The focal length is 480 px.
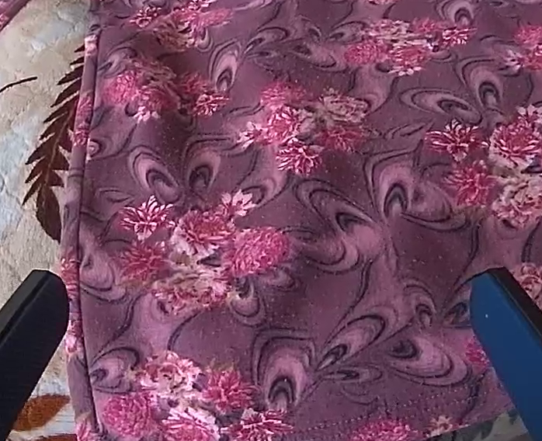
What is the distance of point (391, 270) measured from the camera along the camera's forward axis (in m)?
0.183

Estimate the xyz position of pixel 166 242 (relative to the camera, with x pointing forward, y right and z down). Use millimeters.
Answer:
(206, -45, 10)

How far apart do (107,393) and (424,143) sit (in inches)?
6.81

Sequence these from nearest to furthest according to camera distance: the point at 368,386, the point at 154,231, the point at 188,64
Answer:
the point at 368,386, the point at 154,231, the point at 188,64

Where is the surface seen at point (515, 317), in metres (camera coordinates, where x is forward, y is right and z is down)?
(0.088, 0.050, 0.022)

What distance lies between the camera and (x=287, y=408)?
0.581 feet

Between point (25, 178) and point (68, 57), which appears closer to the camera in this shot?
point (25, 178)

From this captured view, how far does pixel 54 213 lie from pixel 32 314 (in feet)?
0.494

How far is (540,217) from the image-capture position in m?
0.176

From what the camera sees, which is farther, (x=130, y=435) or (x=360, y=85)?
(x=360, y=85)

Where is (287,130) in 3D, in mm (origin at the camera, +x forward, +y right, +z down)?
(216, 8, -41)

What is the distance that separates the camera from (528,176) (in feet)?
0.605

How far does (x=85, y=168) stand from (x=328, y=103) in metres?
0.126

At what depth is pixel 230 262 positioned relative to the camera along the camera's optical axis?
0.646 ft

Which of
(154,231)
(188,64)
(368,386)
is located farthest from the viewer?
(188,64)

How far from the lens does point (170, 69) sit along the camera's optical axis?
263mm

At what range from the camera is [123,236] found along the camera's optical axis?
211 millimetres

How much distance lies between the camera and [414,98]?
216mm

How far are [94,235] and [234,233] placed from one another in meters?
0.066

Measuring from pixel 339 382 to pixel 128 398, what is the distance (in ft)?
0.277

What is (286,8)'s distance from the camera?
25.9 centimetres

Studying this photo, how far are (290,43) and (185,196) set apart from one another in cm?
10.5

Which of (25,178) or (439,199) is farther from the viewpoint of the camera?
(25,178)
